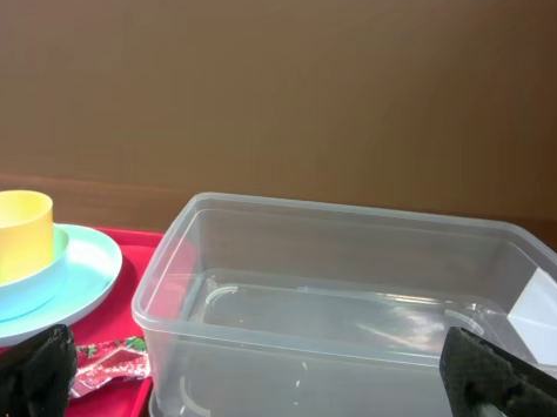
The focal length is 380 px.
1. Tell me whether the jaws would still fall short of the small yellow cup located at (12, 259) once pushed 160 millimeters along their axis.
yes
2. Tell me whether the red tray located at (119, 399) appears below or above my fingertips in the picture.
below
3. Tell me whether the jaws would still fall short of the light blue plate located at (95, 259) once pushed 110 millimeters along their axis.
yes
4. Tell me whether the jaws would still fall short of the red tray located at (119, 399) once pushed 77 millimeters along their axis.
yes
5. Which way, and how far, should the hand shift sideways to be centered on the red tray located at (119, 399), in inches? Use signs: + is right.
-4
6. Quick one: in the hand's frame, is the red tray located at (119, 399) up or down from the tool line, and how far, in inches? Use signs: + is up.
-7
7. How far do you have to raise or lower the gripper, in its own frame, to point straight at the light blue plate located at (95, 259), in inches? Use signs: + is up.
-6
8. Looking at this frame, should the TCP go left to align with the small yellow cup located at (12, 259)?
yes
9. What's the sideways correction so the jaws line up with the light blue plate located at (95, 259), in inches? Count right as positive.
-7
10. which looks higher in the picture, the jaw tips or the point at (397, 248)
the point at (397, 248)
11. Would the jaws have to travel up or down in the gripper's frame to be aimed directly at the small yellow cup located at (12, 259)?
down
